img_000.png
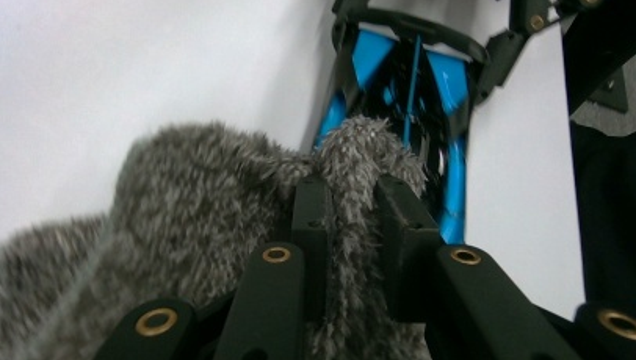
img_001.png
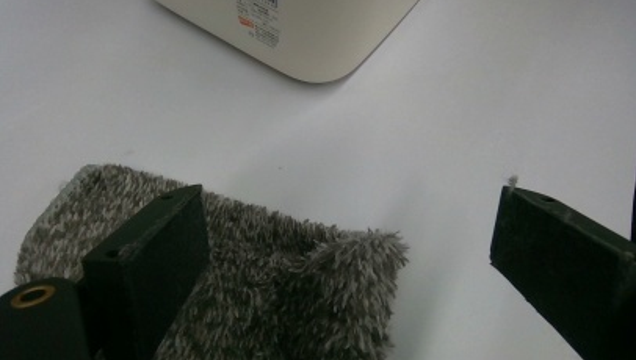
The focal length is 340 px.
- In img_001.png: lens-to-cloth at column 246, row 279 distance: 14.1 centimetres.
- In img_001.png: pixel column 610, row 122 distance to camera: 22.0 centimetres.
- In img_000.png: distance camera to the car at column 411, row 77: 14.6 centimetres.
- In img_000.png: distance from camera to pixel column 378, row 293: 8.4 centimetres.
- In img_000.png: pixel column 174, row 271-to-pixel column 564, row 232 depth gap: 6.3 centimetres.
